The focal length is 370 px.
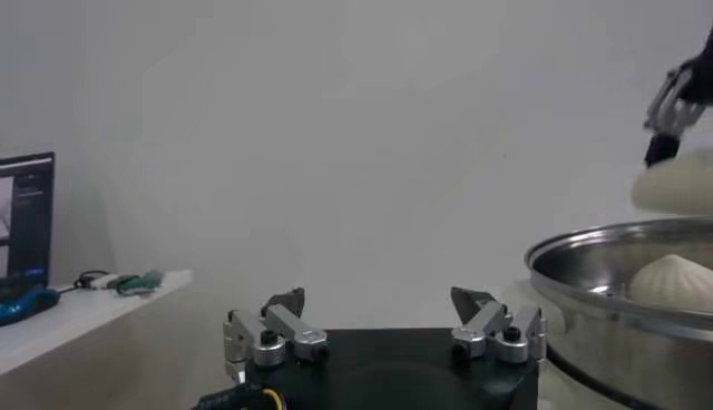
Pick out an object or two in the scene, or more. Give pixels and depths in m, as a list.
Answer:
- tray (631,348): 0.238 m

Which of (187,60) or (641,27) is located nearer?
(641,27)

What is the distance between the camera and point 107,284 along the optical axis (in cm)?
59.0

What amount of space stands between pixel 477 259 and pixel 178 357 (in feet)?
2.114

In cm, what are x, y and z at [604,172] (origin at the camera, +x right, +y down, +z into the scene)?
(43.1, -6.8, 63.5)

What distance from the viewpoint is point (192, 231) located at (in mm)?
744

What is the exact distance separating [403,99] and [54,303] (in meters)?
0.630

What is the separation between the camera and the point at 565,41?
62.4cm

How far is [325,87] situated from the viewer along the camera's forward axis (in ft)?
2.255

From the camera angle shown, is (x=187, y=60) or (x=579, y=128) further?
(x=187, y=60)

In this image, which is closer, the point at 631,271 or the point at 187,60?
the point at 631,271

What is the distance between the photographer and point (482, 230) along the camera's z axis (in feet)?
2.202

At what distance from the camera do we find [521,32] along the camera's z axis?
0.633m

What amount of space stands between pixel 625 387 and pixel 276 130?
2.069ft

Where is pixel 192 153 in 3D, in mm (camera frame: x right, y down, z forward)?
(-328, -115, 731)

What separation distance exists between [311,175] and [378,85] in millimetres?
208

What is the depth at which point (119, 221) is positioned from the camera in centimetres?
76.3

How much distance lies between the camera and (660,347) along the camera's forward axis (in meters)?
0.224
